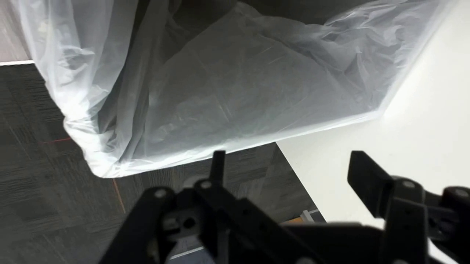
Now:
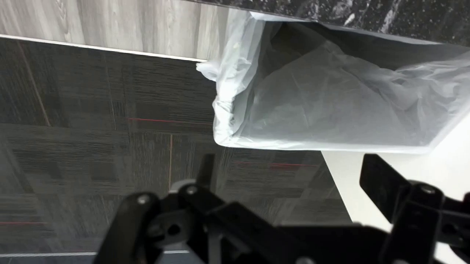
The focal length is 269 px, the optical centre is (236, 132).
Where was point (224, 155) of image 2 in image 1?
hidden
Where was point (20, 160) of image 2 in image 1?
out of view
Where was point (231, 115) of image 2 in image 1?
[102, 136]
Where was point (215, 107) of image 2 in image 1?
[68, 131]
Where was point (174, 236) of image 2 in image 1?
on the gripper
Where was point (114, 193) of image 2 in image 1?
[58, 227]
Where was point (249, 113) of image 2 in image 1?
[144, 120]
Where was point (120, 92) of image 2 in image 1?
[18, 115]
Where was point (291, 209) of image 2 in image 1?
[259, 190]
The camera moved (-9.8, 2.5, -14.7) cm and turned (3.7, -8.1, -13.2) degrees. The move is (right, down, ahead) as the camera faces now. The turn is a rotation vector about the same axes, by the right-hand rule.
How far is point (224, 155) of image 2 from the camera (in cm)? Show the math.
In image 1: hidden, so can't triangulate
Depth ~ 166.3 cm
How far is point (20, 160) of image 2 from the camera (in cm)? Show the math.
In image 1: out of view, so can't triangulate
Depth ~ 155.9 cm
